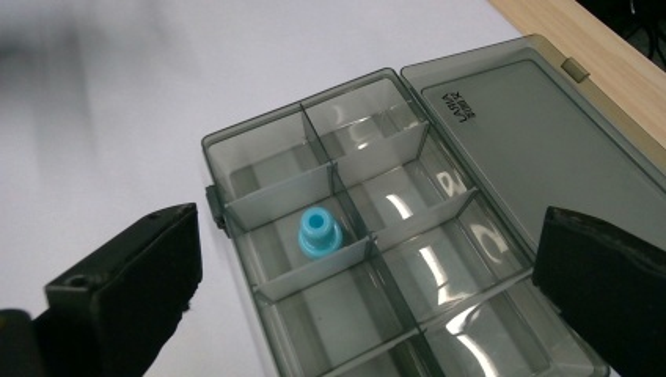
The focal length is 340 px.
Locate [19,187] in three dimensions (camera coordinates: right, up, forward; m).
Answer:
(-0.226, 0.000, 0.245)

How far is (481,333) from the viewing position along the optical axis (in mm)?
186

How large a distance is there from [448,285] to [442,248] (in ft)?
0.071

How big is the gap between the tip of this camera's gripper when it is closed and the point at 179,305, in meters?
0.060

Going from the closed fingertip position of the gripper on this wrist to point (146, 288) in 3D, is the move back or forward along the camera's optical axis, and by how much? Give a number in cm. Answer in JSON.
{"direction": "back", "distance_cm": 4.7}

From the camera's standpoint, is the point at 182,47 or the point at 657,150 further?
the point at 182,47

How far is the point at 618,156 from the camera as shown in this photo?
22.5 centimetres

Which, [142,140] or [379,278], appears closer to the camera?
[379,278]

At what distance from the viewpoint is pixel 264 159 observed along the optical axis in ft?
0.798

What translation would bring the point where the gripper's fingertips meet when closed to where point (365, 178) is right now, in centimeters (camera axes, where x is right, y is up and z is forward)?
(1.3, 1.3, 11.5)

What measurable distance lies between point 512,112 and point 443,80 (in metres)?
0.054

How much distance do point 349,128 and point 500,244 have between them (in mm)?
127

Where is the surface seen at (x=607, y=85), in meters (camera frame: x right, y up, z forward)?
(0.232, 0.087, 0.286)

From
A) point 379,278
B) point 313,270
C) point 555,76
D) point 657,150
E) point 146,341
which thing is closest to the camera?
point 146,341

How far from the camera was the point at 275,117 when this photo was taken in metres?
0.216

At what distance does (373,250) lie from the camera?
183mm

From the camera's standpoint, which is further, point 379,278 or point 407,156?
point 407,156

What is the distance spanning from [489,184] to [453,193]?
0.086 ft

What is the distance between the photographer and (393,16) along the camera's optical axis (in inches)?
11.91

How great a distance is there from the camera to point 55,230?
229mm

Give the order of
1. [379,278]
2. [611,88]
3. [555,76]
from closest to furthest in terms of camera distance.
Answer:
[379,278] → [555,76] → [611,88]

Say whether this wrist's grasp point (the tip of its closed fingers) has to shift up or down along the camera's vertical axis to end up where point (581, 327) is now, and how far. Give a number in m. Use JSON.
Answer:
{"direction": "down", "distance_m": 0.024}

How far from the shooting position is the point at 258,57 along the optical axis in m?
0.290

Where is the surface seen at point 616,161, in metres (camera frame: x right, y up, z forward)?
(0.188, 0.018, 0.224)

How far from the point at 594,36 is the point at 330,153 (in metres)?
0.274

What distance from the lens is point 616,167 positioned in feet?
0.729

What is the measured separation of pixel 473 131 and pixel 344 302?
0.141 meters
